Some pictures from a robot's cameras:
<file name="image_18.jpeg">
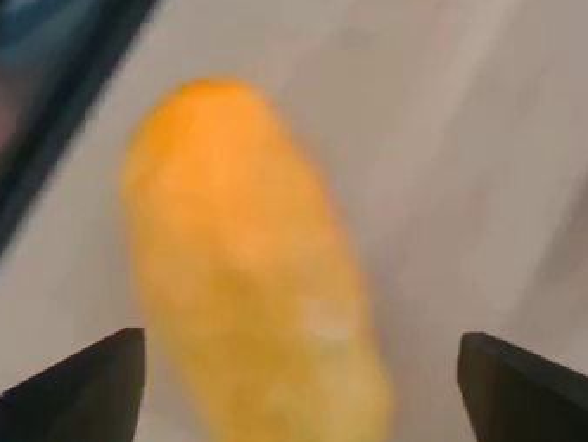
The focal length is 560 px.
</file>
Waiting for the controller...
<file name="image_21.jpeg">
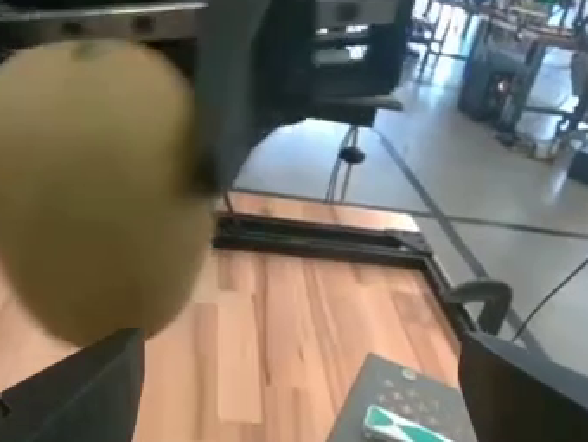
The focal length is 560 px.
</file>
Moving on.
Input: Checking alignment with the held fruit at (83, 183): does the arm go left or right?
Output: Left.
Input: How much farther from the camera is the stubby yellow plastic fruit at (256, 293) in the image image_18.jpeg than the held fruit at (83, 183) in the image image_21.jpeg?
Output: 0.030 m.
